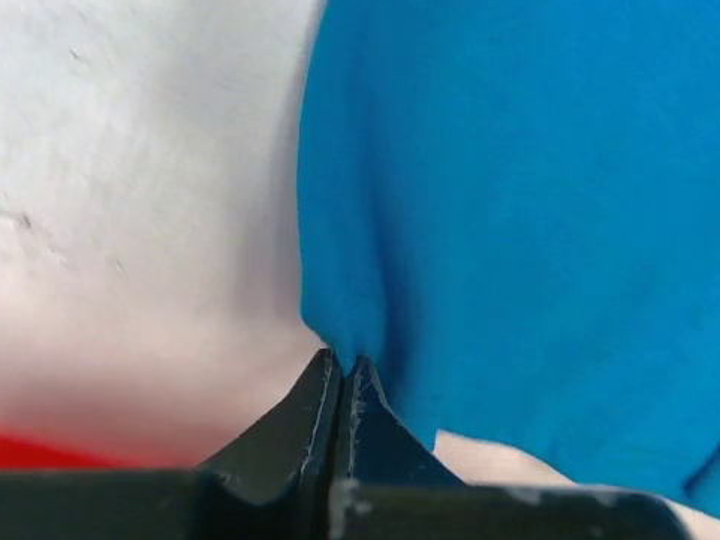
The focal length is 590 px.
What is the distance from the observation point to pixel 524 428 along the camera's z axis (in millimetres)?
191

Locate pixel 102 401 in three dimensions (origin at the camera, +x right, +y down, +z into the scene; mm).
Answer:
(-73, 38, 166)

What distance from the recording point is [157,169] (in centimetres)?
13.2

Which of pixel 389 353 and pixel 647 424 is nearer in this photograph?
pixel 389 353

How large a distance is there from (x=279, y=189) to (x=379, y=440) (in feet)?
0.230

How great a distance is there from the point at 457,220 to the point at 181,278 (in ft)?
0.232

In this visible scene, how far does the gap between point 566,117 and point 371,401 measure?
0.269 ft

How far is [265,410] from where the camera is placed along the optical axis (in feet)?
0.574

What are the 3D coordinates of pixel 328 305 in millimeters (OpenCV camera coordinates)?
(-8, 10, 154)

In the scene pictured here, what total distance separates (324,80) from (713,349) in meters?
0.146

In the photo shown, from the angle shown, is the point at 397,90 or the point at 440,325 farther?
the point at 440,325

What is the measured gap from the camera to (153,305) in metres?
0.151

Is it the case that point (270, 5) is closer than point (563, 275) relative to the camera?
Yes

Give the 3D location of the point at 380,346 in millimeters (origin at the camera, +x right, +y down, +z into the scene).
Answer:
(6, 22, 165)

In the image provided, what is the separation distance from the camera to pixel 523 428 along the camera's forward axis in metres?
0.191

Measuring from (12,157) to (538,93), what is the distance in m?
0.116

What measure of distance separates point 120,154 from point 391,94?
6.1 centimetres

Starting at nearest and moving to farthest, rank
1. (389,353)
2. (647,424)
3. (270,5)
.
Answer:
1. (270,5)
2. (389,353)
3. (647,424)

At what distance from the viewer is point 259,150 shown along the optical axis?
133mm

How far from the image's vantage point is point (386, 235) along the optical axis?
0.486 ft

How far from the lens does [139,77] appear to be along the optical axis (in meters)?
0.122

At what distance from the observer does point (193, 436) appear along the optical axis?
0.581 feet

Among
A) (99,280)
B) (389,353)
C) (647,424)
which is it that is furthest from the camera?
(647,424)
